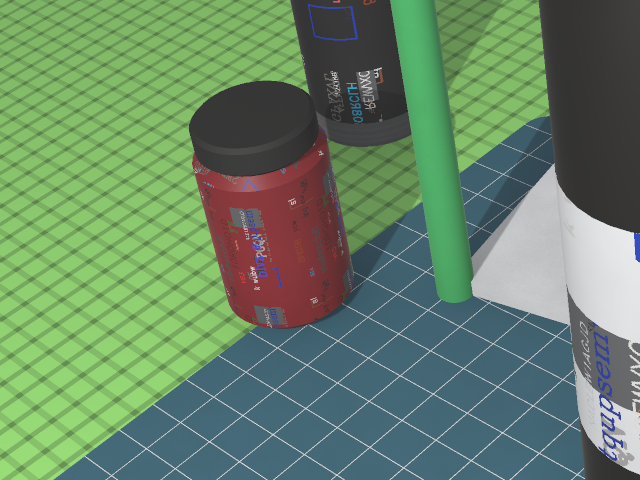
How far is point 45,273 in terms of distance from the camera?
83.0 cm

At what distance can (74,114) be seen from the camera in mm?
946

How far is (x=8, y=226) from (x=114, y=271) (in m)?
0.08

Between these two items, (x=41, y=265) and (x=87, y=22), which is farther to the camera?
(x=87, y=22)

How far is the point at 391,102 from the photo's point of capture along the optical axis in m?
0.85

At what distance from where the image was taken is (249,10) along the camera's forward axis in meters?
1.01

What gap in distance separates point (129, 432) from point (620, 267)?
270 mm

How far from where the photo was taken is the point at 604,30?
0.49 meters

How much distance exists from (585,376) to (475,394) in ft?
0.37

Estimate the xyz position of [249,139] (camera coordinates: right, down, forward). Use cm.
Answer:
(-3.0, -4.3, 70.2)

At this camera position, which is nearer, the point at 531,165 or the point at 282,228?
the point at 282,228

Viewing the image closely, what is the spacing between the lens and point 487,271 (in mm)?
758

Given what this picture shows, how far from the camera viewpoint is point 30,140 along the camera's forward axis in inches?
36.69

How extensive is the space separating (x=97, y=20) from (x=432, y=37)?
0.41m

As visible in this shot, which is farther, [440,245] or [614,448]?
[440,245]

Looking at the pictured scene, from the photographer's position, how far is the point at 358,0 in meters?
0.82

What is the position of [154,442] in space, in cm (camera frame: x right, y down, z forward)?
(-7.3, 8.9, 71.7)
